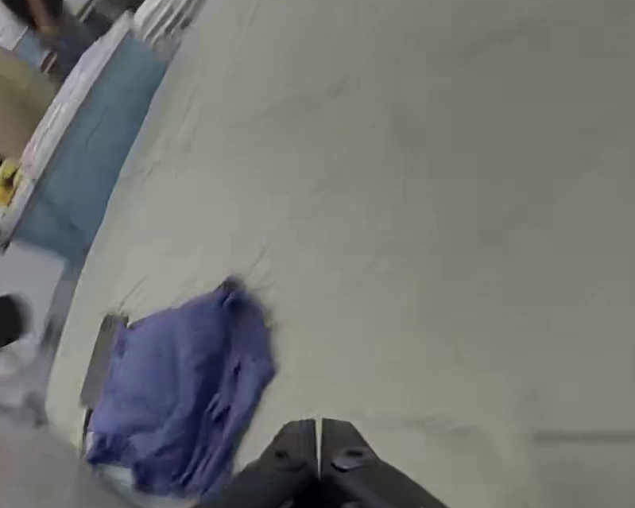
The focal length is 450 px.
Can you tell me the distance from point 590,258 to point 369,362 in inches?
7.03

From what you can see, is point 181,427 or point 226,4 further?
point 226,4

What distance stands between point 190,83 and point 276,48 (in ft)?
0.887

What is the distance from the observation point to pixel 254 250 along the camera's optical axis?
48.9 centimetres

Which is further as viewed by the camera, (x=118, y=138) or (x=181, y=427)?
(x=118, y=138)

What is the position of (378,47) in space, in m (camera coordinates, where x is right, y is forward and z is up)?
(0.072, 0.491, 0.243)

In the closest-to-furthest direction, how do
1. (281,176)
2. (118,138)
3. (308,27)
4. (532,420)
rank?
(532,420)
(281,176)
(308,27)
(118,138)

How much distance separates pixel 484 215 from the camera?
323 millimetres

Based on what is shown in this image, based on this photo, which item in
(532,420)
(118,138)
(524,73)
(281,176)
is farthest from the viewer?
(118,138)

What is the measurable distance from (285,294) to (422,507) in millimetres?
358

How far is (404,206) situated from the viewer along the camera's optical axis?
0.379 m

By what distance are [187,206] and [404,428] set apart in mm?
457

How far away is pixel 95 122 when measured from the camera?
34.96 inches

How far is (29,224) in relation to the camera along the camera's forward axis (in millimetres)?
832

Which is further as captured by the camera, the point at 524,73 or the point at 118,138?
the point at 118,138

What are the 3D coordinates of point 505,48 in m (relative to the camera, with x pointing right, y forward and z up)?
(0.174, 0.364, 0.188)

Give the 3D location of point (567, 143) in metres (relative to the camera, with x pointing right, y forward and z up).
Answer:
(0.186, 0.294, 0.080)

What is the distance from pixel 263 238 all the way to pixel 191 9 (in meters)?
1.126

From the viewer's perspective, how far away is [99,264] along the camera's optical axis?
0.780 m

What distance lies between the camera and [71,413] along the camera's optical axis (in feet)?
2.075

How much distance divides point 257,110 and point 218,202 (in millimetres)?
145

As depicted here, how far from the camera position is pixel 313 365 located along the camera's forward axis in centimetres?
37.5

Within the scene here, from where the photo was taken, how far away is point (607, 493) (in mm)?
197
